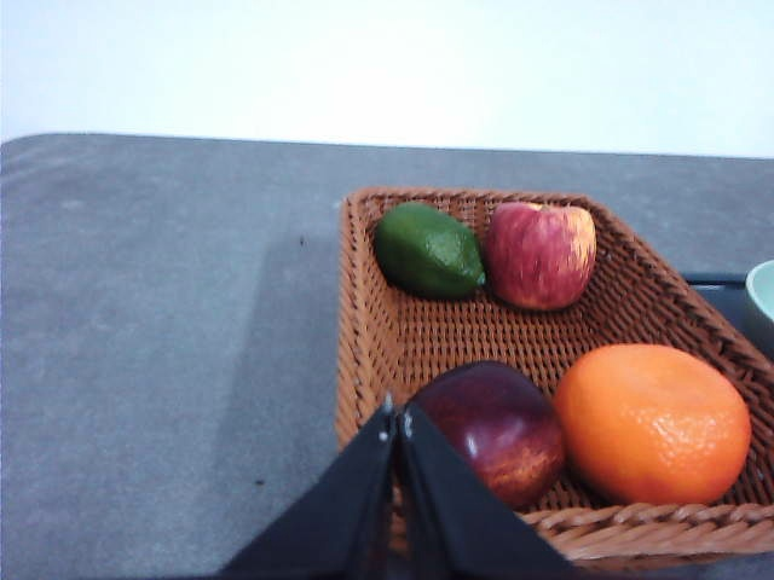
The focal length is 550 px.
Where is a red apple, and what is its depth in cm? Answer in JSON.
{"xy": [538, 247], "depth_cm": 33.6}
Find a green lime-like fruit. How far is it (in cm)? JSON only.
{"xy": [428, 254], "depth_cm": 35.1}
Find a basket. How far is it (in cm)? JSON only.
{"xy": [399, 338], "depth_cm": 33.9}
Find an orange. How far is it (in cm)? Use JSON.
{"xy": [654, 422], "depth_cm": 21.1}
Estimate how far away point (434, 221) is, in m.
0.362
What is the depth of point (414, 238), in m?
0.355
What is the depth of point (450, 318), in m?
0.363
